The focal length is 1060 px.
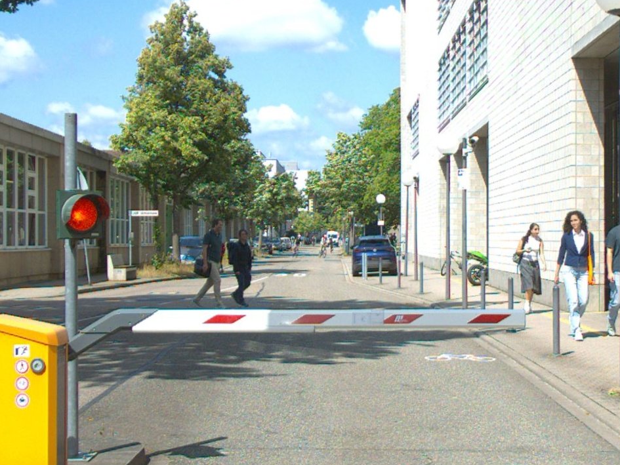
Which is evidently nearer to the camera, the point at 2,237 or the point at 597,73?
the point at 597,73

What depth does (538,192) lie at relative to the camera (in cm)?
2405

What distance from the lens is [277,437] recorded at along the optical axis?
804cm

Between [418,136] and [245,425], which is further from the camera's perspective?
[418,136]

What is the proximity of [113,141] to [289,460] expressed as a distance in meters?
34.2

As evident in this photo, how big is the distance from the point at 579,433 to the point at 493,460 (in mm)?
1274

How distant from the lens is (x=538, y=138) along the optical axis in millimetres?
23989

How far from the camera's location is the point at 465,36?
38723 millimetres

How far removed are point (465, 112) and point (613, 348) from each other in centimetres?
2482

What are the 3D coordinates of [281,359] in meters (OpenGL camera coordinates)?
(-0.35, -1.49, -12.99)

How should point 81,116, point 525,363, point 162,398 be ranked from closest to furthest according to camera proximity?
1. point 81,116
2. point 162,398
3. point 525,363

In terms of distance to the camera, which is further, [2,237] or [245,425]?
[2,237]

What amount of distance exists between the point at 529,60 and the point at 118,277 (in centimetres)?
1835

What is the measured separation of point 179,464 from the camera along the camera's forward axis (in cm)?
708

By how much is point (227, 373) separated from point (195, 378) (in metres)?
0.49

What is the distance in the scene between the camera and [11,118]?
32545mm

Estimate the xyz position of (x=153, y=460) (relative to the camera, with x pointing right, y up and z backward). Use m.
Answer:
(-1.05, -1.45, -7.13)

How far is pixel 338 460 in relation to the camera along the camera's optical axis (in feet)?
21.0

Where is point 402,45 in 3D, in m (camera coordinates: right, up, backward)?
(6.53, 12.56, -74.47)

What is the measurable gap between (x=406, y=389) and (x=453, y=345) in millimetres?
4549

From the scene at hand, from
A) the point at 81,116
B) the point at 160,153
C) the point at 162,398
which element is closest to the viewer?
the point at 81,116

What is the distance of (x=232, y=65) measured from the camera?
1850 inches

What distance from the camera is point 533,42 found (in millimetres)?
24532
